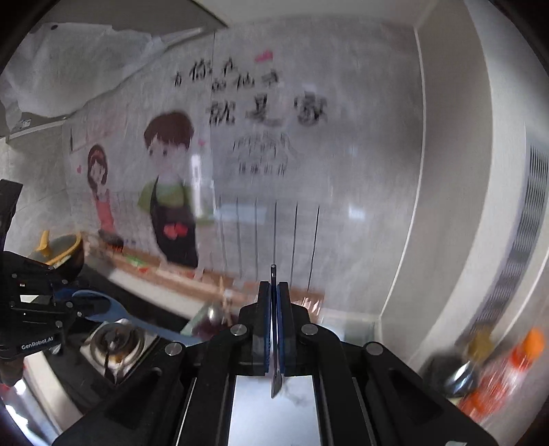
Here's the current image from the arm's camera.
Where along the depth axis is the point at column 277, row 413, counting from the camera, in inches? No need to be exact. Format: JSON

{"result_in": 11}

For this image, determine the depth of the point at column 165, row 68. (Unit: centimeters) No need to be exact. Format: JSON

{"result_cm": 34}

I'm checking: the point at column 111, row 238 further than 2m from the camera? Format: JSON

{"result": false}

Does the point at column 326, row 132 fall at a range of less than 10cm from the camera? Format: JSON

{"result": false}

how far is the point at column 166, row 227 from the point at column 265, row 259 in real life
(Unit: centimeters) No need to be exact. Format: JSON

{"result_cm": 28}

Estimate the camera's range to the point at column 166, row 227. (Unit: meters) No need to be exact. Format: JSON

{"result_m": 0.52}

